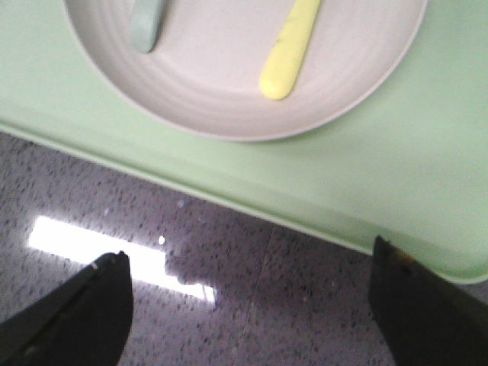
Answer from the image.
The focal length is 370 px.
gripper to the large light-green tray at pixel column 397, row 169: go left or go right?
My answer: right.
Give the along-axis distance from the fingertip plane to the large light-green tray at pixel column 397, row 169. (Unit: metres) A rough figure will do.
Approximately 0.13 metres.
